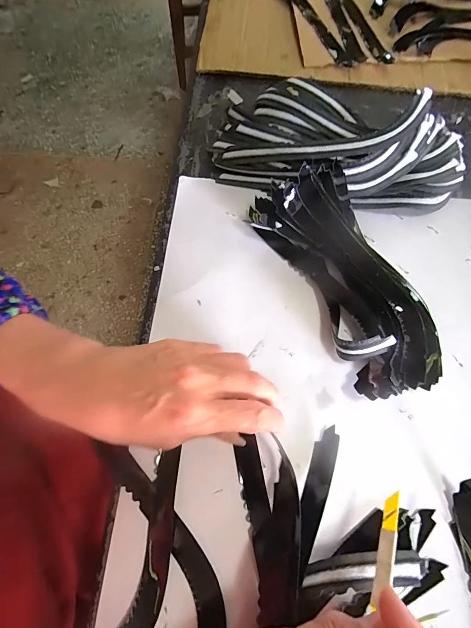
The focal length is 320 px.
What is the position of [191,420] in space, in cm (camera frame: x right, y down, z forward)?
(-2.5, 6.1, 18.5)

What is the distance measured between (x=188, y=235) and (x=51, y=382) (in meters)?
0.19

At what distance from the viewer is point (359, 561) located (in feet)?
0.66

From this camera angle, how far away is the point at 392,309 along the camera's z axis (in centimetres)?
27.7

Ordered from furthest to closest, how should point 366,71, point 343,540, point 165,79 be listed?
point 165,79 > point 366,71 > point 343,540

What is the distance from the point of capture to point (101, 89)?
1595 mm

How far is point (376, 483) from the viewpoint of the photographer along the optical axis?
9.53 inches

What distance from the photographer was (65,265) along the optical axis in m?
1.21

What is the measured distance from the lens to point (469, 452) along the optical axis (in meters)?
0.26

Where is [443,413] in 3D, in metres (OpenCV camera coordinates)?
(0.170, 0.081, 0.265)

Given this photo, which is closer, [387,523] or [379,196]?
[387,523]

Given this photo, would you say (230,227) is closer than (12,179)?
Yes

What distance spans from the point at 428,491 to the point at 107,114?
1.86 meters

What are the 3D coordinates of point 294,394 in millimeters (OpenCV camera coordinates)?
(48, 66, 266)

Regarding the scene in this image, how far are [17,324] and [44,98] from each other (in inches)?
75.93

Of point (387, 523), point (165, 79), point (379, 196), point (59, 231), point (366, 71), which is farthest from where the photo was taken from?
point (165, 79)

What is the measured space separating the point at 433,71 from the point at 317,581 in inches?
21.73

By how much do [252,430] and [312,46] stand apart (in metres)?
0.48

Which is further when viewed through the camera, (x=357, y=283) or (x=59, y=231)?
(x=59, y=231)

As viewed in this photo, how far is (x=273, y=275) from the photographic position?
0.30 metres

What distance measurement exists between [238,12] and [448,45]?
11.05 inches

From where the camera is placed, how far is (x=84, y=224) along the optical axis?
4.226 feet

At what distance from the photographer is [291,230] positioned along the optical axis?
0.959 feet
